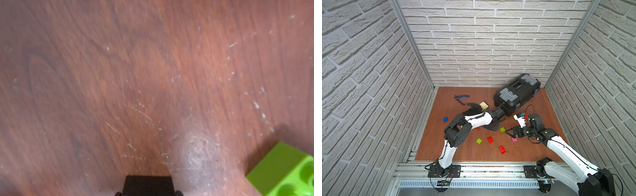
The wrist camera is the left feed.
**The black brick located at [148, 185] — depth? Roughly is fine.**
9 cm, roughly.

**Camera distance of the point at [24, 89]? Roughly is fine.**
That's 9 cm.

**Depth of the point at [38, 119] from the viewer? Roughly is fine.**
Somewhere near 9 cm.

**dist the point at [108, 165] to the black brick located at [148, 185]? Roughly is fine.**
Around 3 cm, point to point.

